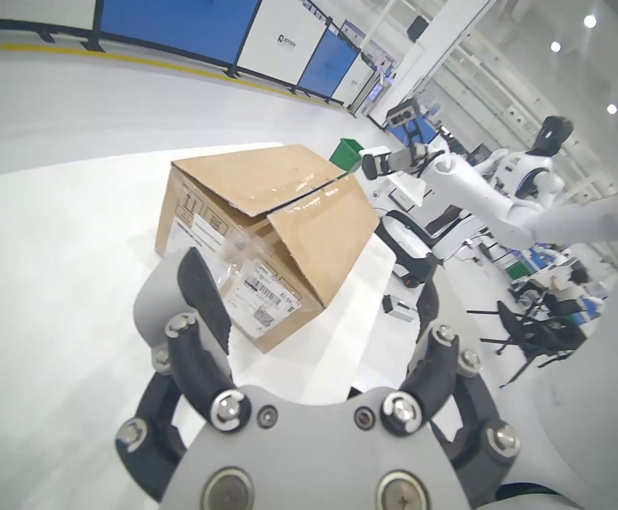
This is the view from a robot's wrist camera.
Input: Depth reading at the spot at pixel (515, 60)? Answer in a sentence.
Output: Measured from the camera, the spot at pixel (515, 60) is 3.92m away.
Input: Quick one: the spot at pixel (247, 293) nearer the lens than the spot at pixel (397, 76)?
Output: yep
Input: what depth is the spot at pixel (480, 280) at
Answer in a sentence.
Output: From the viewpoint of this photo, the spot at pixel (480, 280) is 3.37m away.
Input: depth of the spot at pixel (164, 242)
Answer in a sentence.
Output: The photo places the spot at pixel (164, 242) at a depth of 0.32m.
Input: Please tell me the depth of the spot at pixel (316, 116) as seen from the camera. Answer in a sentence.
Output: The distance between the camera and the spot at pixel (316, 116) comes out to 3.63m.
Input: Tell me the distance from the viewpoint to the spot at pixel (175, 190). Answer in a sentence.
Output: From where the picture was taken, the spot at pixel (175, 190) is about 0.26m away.
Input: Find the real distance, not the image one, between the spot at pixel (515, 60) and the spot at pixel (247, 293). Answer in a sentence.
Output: The spot at pixel (515, 60) and the spot at pixel (247, 293) are 6.55m apart.
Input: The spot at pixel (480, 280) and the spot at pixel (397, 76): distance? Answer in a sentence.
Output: Going straight from the spot at pixel (480, 280) to the spot at pixel (397, 76) covers 4.19m.
